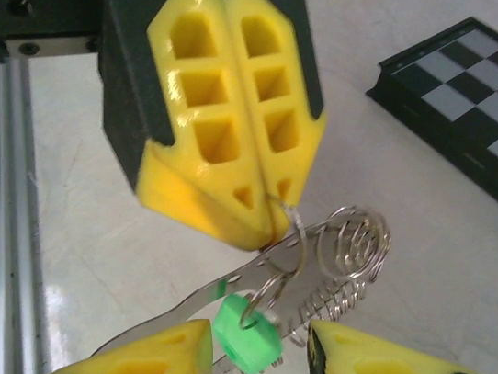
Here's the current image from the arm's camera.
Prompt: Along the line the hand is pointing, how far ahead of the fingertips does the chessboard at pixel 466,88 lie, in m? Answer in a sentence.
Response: The approach-axis offset between the TCP and the chessboard at pixel 466,88 is 0.323m.

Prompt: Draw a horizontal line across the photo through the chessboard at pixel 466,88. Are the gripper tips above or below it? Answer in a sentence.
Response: The gripper tips appear below the chessboard at pixel 466,88 in the photo.

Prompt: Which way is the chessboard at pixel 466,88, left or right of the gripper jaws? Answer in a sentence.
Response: The chessboard at pixel 466,88 is positioned to the gripper's right.

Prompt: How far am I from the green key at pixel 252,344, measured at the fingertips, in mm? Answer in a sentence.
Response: The distance separating the green key at pixel 252,344 from the fingertips is 4mm.

